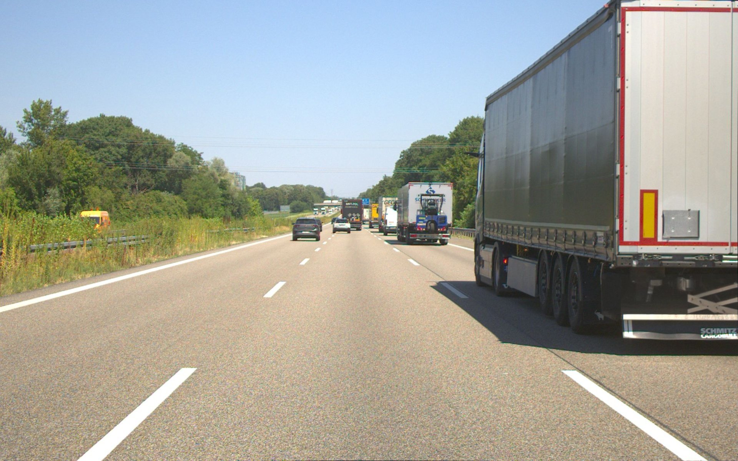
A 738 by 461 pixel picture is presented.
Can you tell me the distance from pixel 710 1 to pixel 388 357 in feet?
16.8

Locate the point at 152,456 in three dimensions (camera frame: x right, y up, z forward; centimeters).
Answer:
(-139, -148, 851)

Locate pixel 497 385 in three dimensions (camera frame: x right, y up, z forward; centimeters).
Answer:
(122, -149, 1231)

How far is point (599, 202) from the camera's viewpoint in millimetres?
16246

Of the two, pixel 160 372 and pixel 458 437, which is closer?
pixel 458 437

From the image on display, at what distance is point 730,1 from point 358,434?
650 cm

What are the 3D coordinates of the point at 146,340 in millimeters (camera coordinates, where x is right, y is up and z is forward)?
(-2750, -1429, 16474)

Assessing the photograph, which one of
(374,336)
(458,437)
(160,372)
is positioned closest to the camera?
(458,437)

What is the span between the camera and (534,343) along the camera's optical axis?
16525mm

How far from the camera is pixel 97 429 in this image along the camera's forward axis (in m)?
9.59

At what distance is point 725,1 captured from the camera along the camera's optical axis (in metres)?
13.3

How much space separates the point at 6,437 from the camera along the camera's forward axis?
9217 mm

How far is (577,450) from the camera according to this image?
890cm

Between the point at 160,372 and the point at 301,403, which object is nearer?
the point at 301,403

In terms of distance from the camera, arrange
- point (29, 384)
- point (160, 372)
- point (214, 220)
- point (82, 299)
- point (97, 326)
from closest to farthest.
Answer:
point (29, 384), point (160, 372), point (97, 326), point (82, 299), point (214, 220)

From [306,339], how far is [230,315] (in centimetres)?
403

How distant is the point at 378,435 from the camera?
9.50 metres

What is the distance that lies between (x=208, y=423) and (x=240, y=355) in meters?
4.87

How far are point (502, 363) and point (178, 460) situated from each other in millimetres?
6504

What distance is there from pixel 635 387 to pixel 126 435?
17.0 feet

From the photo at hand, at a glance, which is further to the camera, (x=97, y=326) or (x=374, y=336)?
(x=97, y=326)

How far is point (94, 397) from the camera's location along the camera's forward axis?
37.0 feet

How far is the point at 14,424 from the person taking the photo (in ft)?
32.4
